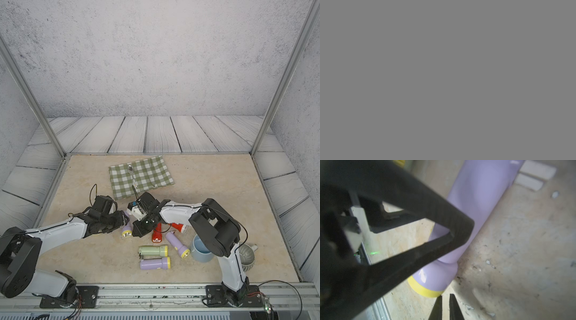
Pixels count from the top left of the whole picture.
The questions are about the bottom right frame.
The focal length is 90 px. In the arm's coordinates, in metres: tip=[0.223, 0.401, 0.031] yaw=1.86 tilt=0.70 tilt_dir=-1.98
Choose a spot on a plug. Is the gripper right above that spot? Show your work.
Plug: pixel (536, 174)
Spot straight below the gripper: (453, 290)
Gap right in the picture ~ 0.068 m
Gap up in the picture ~ 0.100 m
Picture right, in the arm's axes = (cos(yaw), sin(yaw)) = (cos(1.86), sin(1.86)) = (-0.285, 0.958)
Picture up, in the arm's axes = (-sin(yaw), cos(yaw)) = (-0.958, -0.285)
Move = gap right * picture right + gap up * picture up = 0.068 * (-0.285, 0.958) + 0.100 * (-0.958, -0.285) = (-0.115, 0.037) m
Goal = tip + move = (0.223, 0.401) + (-0.115, 0.037) = (0.108, 0.438) m
Length of the move = sqrt((-0.115)**2 + 0.037**2) = 0.121 m
Lined up (within 0.02 m)? 0.121 >= 0.02, so no
